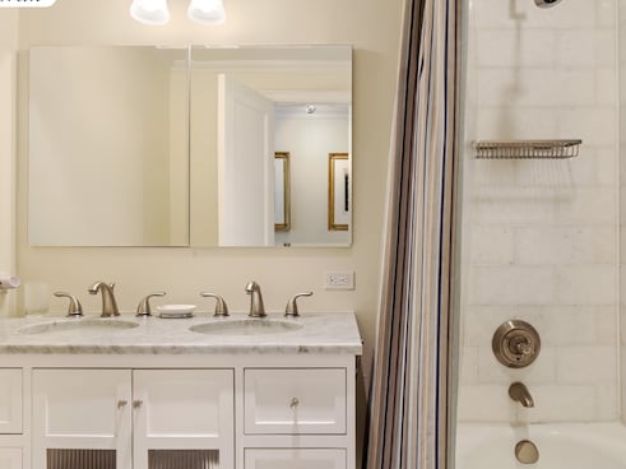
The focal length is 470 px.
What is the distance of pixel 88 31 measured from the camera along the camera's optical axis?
6.91 feet

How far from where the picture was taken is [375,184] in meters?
2.06

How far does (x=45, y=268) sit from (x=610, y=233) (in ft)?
8.03

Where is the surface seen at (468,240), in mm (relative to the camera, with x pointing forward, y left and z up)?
(1006, -338, -12)

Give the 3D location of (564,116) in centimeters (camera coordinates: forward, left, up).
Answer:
(193, -105, 49)

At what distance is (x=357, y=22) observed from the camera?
205cm

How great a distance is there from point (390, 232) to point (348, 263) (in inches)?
25.3

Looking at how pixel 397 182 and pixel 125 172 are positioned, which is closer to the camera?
pixel 397 182

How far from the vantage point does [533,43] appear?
1.93 meters

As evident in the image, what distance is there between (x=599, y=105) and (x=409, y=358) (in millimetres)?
1446

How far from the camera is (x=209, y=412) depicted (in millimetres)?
1504

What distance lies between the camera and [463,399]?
1.96 metres

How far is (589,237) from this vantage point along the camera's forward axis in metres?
1.93

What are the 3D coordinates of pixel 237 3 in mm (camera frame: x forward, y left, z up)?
(2069, 331, 1022)

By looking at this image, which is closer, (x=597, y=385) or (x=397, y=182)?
(x=397, y=182)

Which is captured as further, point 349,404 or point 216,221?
point 216,221

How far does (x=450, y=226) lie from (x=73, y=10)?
2.01m

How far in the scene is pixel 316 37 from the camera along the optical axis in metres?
2.06

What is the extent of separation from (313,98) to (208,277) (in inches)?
36.0

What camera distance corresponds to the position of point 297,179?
2.09 metres

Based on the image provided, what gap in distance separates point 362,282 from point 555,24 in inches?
53.3
